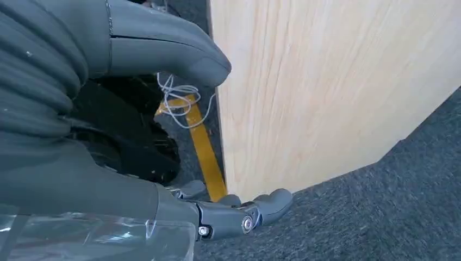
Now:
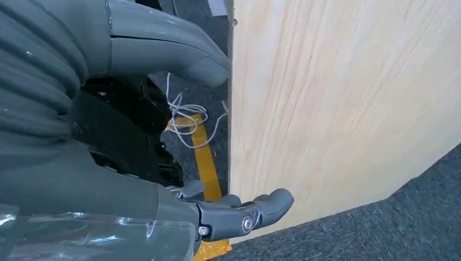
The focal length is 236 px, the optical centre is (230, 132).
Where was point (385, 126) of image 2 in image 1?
[368, 90]
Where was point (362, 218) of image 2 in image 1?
[354, 181]
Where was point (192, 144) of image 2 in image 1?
[187, 124]
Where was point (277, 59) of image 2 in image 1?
[255, 28]
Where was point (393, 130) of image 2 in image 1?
[376, 93]
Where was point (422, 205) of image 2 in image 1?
[411, 165]
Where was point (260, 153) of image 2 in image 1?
[249, 123]
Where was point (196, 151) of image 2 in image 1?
[192, 131]
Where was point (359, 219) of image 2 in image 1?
[351, 183]
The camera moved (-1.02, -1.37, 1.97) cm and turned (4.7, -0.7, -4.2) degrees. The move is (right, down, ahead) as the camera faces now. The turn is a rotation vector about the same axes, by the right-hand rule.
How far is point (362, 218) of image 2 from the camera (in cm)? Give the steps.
Match in image 1: (354, 181)
Lens distortion: small
With the camera's turn undone = (354, 181) rotated by (-4.7, 0.7, 4.2) degrees = (356, 211)
Parallax in y = 211 − 218 = -7 px, too small to triangulate
Depth ≈ 78.1 cm
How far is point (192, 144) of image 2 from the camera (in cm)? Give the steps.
Match in image 1: (187, 124)
Lens distortion: small
With the camera's turn undone = (187, 124) rotated by (-4.7, 0.7, 4.2) degrees = (190, 140)
Parallax in y = 140 − 144 = -4 px, too small to triangulate
Depth ≈ 96.9 cm
